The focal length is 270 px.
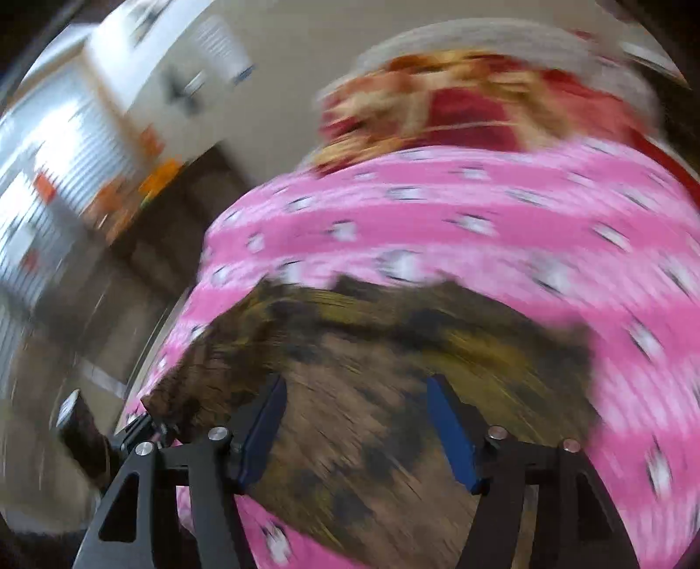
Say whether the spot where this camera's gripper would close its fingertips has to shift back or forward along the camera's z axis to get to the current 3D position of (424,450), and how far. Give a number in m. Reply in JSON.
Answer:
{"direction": "forward", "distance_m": 0.089}

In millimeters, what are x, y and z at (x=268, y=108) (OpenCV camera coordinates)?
(-480, -1153, 1192)

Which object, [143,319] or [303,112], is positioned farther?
[143,319]

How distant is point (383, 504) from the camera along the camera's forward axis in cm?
19.9

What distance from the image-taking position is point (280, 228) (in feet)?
1.536

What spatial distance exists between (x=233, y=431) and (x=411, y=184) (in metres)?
0.436

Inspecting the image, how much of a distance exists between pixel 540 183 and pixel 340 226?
34.1 centimetres

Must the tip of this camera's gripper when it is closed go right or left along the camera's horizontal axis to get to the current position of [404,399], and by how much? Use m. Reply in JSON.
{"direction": "right", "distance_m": 0.051}

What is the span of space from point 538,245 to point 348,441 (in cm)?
30.9

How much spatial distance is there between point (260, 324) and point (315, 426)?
6.71 inches

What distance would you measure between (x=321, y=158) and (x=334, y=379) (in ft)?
1.707

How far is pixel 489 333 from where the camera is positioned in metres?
0.247

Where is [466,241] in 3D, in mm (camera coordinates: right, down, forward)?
(140, -82, 303)

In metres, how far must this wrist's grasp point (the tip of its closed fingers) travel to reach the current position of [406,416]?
0.142

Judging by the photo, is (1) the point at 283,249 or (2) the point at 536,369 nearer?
(2) the point at 536,369

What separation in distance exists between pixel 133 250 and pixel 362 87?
1963 millimetres

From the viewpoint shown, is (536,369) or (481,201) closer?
(536,369)

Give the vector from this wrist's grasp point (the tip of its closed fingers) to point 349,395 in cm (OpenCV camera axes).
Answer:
(-0.3, 5.5, 15.0)

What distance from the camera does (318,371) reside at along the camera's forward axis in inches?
12.28

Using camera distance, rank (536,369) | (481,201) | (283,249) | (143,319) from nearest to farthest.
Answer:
(536,369), (481,201), (283,249), (143,319)

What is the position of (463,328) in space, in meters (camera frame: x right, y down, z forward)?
(0.115, 0.020, 0.263)

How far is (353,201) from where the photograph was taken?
0.425 metres

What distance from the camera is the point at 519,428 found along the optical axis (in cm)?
18.8

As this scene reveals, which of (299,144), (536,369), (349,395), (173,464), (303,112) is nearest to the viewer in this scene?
(173,464)

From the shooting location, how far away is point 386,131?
1.997 feet

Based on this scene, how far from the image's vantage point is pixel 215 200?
5.250 ft

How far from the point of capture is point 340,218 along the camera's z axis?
1.379 ft
